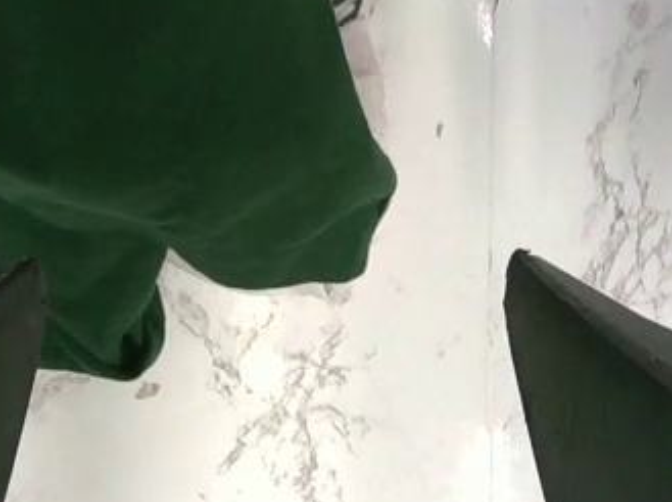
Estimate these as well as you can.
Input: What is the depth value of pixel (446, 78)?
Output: 35.1 centimeters
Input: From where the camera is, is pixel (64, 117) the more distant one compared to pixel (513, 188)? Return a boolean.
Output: False
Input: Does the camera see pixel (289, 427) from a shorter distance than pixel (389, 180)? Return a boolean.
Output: False
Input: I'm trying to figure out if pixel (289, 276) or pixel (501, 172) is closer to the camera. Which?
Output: Pixel (289, 276)
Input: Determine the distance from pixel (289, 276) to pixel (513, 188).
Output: 15.8 centimeters
